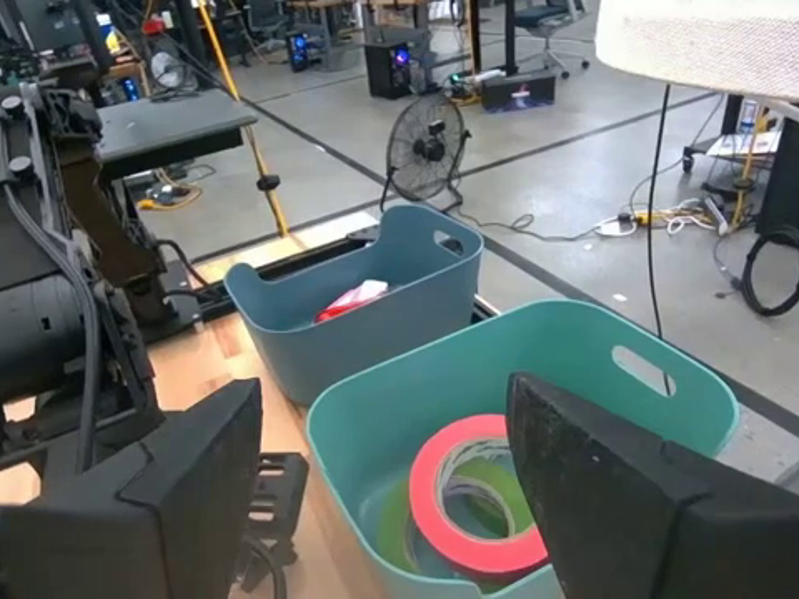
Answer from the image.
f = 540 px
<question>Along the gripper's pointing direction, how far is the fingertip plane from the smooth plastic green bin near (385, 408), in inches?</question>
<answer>Estimated 12.0 inches.</answer>
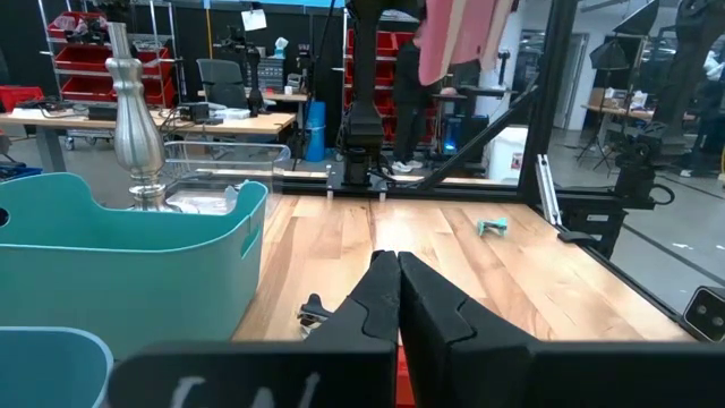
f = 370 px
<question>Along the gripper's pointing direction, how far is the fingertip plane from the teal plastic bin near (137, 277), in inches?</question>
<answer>Estimated 5.3 inches.</answer>
